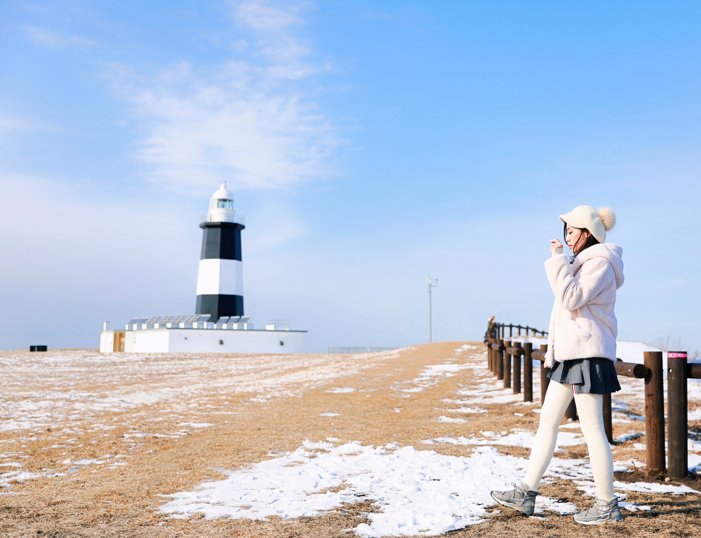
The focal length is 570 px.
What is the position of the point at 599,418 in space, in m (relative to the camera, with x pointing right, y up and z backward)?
(1.56, -0.94, -3.56)

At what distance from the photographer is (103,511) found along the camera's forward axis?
4051mm

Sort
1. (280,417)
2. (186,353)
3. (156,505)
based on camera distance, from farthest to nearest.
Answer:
(186,353)
(280,417)
(156,505)

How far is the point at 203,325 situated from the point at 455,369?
28298mm

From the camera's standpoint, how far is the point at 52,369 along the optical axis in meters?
23.2

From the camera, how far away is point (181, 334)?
1610 inches

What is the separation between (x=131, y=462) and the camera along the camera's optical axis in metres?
5.84

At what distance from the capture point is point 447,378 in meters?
15.1

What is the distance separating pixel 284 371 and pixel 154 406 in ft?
31.6

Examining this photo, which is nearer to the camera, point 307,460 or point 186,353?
point 307,460

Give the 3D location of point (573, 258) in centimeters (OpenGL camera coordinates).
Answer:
(143, 7, -366)

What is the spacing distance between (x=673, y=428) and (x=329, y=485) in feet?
10.0

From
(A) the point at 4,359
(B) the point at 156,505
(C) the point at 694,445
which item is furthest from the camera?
(A) the point at 4,359

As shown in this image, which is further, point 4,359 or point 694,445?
point 4,359

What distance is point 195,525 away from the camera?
371 centimetres

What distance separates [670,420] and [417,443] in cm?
263

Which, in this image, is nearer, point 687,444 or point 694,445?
point 687,444

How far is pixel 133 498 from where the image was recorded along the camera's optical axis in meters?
4.40

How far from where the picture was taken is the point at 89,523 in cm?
378

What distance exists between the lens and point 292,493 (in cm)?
446

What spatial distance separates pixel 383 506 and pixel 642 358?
55.9 feet

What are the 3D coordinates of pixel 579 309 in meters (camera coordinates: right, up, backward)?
(1.44, -0.26, -3.56)

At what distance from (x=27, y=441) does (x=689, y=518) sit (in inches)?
285
